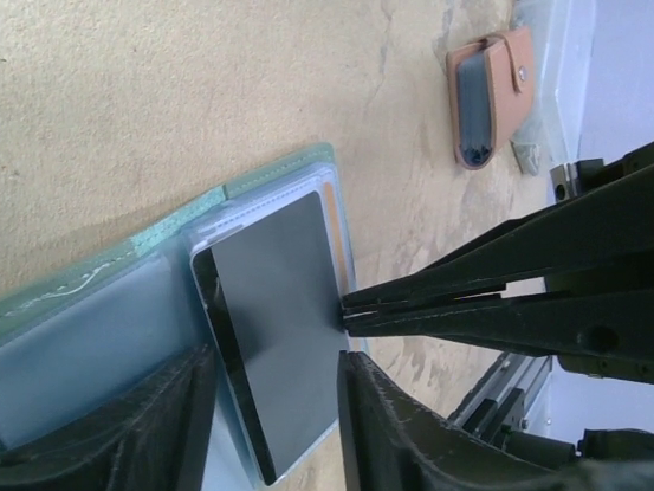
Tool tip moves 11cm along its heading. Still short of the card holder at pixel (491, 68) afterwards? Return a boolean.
True
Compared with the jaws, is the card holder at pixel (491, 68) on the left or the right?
right
